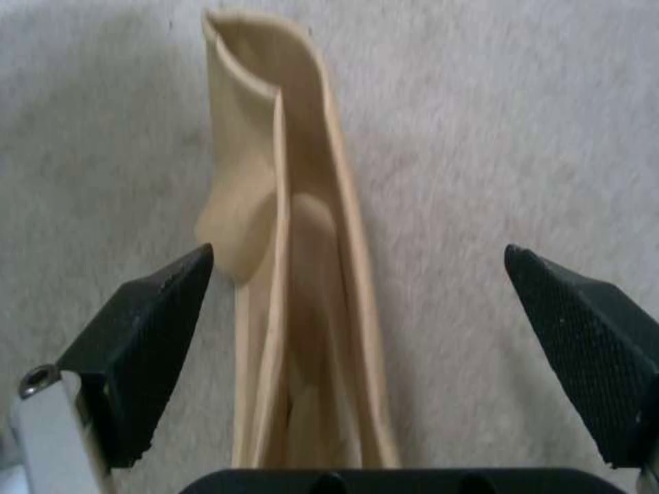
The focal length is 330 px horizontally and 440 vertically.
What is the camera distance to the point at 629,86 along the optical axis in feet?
0.689

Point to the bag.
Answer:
(295,289)

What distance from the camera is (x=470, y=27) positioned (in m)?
0.236

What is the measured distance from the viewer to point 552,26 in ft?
0.749

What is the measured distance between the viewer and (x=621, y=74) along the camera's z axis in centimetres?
21.3
